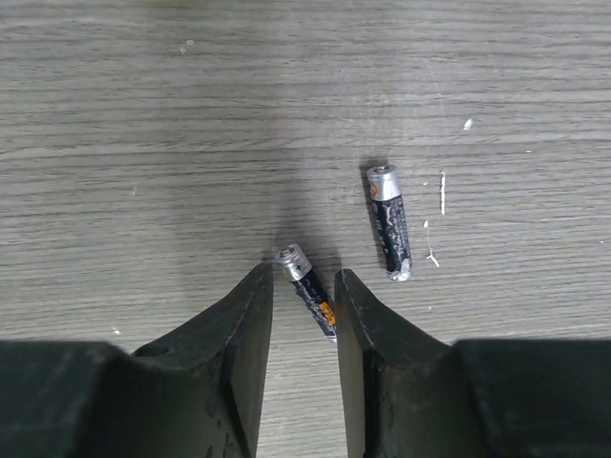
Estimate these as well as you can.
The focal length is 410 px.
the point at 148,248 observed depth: 143mm
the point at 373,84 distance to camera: 131mm
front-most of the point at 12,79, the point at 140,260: The point at 12,79
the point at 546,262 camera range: 166mm
